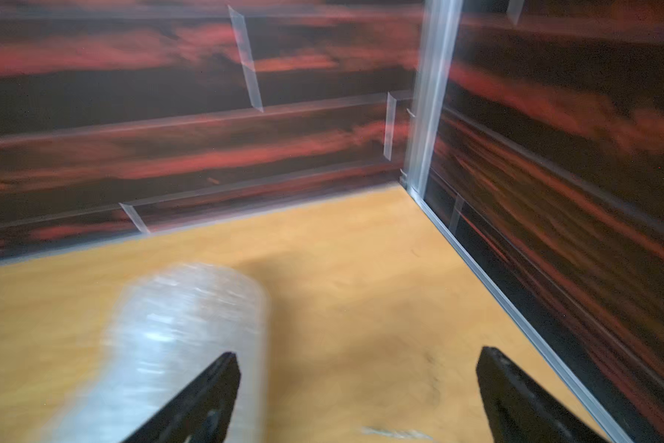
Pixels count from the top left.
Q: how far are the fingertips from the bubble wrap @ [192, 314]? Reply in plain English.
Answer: Distance is 5.5 inches.
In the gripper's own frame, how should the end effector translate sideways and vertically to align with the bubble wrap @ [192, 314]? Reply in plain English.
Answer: It's 4.5 inches to the left and 1.8 inches down in the gripper's frame.
